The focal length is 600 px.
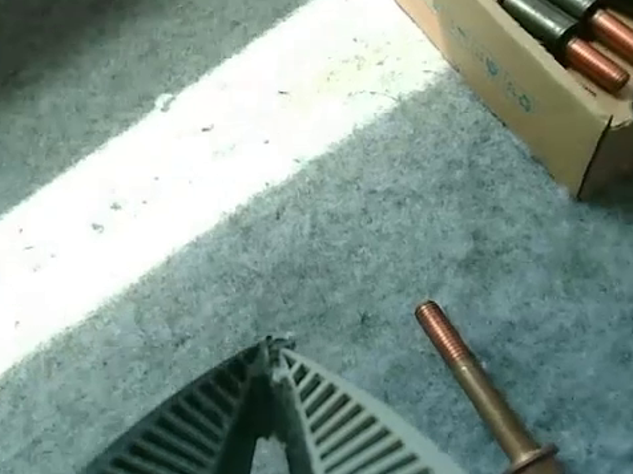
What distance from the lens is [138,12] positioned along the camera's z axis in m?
0.36

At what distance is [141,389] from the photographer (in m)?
0.24

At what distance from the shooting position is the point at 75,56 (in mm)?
354

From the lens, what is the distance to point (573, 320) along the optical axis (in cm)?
22.1

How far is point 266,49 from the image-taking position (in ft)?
1.06

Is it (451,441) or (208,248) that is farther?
(208,248)

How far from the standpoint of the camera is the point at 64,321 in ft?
0.87

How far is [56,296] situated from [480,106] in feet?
0.70

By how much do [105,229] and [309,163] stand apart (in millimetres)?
103

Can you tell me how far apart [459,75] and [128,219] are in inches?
6.75

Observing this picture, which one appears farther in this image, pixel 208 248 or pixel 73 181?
pixel 73 181

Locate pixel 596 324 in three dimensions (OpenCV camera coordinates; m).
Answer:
(0.101, 0.032, 0.219)

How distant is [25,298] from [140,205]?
68 millimetres

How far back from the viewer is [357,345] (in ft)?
0.77

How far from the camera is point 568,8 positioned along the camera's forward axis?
0.902 feet

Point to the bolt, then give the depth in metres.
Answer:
[488,396], 0.206 metres

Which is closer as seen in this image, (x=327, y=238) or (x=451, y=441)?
(x=451, y=441)

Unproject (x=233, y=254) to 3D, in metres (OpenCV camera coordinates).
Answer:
(-0.037, 0.008, 0.265)
